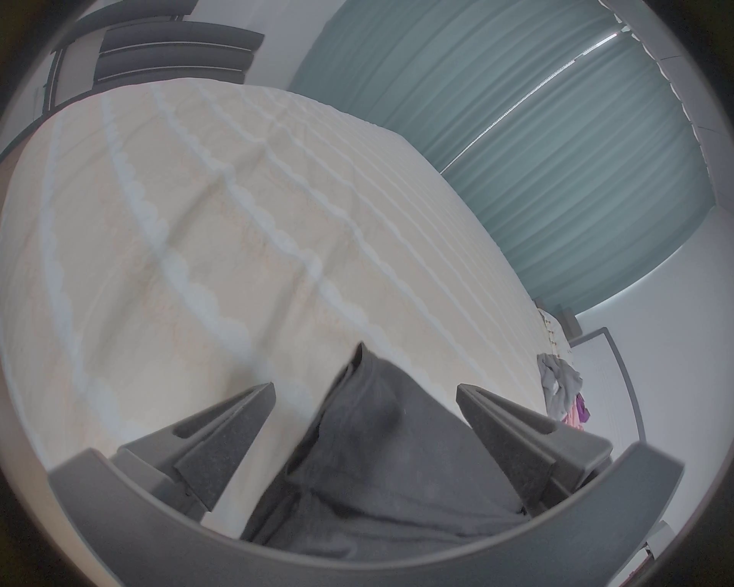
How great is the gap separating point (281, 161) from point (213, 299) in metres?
0.184

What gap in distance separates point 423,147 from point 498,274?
47.83 inches

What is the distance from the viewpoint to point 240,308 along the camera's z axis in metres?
0.107

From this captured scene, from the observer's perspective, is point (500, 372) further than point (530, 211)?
No

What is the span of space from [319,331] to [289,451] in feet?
0.253

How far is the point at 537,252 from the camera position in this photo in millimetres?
1260

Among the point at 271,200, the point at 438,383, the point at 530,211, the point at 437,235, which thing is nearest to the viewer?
the point at 271,200

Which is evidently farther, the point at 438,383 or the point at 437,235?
the point at 437,235

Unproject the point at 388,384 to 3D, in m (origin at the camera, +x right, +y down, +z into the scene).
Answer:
(0.017, 0.068, 0.142)

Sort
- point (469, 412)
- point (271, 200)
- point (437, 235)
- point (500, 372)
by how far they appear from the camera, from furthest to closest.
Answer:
1. point (437, 235)
2. point (500, 372)
3. point (271, 200)
4. point (469, 412)

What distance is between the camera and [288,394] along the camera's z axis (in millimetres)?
102

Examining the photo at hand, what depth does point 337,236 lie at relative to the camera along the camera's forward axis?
19.0 cm

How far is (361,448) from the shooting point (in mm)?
105

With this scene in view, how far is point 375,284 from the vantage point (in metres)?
0.193

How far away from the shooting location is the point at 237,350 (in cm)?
9.6

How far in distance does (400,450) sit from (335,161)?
1.193ft

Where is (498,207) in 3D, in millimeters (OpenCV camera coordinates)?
(977, -642, 1241)

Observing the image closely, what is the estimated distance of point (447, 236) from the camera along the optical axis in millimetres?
426

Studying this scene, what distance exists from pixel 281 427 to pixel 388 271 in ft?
0.576

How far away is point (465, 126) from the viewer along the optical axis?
1.050 m

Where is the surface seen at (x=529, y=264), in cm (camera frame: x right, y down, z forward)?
(133.0, -24.0, 133.9)

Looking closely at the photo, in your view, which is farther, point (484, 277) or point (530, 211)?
point (530, 211)

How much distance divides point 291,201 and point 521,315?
81.0cm
